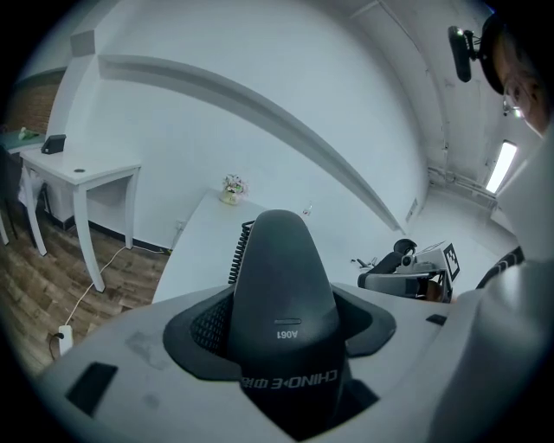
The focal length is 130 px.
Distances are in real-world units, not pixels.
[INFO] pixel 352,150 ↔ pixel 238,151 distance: 986 millimetres.
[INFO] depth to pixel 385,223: 2074 millimetres.
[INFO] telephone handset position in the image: 282,293
